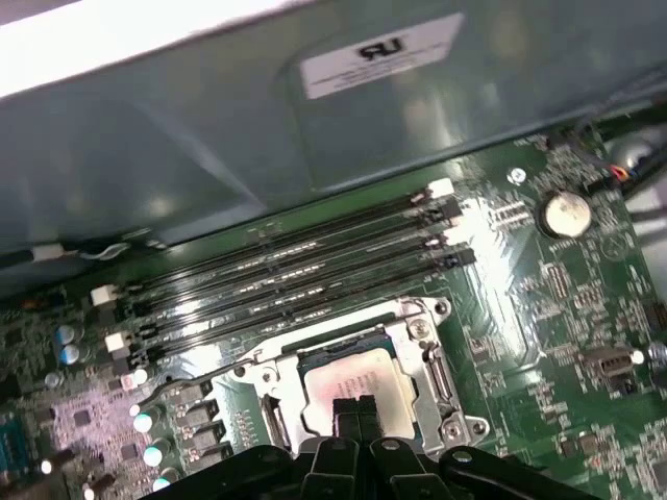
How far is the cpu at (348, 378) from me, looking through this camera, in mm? 176 mm
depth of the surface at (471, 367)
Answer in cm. 18.4 cm
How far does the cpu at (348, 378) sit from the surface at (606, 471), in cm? 12.3 cm
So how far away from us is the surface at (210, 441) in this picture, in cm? 17.7 cm
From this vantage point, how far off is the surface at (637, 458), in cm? 18.2 cm
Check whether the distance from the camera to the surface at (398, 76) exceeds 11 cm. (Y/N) N
